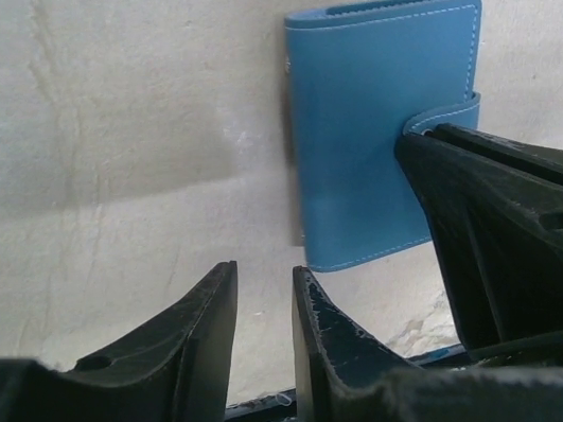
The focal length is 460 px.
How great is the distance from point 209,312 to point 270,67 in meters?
0.100

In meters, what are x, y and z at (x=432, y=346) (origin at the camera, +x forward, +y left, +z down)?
(0.284, -0.094, 0.084)

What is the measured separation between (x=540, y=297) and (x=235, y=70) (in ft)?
0.397

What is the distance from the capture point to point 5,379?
0.033 m

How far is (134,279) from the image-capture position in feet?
0.632

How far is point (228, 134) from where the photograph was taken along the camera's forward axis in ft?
0.571

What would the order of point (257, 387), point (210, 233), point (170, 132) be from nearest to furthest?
point (170, 132), point (210, 233), point (257, 387)

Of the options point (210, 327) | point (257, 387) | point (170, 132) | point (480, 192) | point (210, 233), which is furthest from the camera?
point (257, 387)

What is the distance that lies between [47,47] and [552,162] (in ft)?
0.515

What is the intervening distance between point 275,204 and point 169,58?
0.074m

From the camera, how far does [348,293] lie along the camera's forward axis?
0.238 m

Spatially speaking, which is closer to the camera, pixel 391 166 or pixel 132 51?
pixel 132 51

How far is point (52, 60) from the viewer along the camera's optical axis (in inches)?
5.64

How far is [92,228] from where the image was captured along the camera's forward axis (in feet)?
0.575

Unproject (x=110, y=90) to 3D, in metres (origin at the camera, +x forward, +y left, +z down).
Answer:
(0.153, 0.058, -0.041)

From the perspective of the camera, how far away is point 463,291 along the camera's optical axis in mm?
153

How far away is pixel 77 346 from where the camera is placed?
0.200 meters

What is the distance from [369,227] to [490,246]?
2.55 inches

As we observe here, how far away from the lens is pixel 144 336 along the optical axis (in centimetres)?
8.7

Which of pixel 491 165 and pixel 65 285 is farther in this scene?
pixel 65 285

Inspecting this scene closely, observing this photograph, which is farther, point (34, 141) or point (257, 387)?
point (257, 387)

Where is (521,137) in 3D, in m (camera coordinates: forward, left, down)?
(0.223, -0.120, -0.037)

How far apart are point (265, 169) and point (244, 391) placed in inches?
5.22
